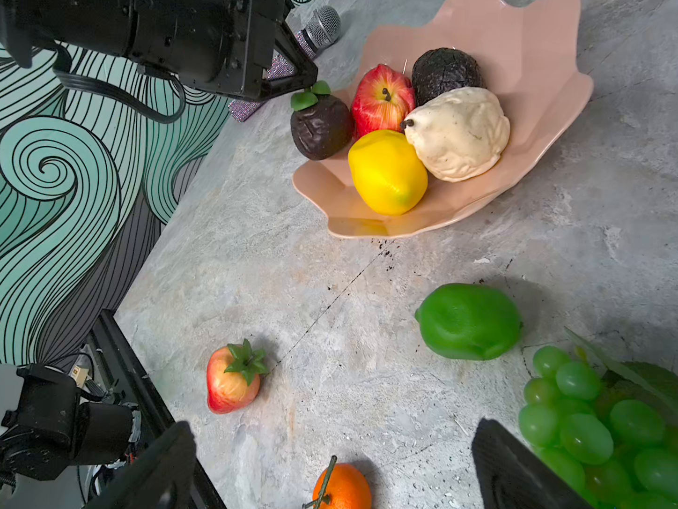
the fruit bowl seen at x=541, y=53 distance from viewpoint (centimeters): 25.5
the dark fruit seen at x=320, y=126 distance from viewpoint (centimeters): 29.6
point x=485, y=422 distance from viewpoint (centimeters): 9.2
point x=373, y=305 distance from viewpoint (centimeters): 29.3
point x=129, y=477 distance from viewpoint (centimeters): 6.8
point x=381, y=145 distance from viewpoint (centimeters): 25.9
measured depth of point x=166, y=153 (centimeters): 64.0
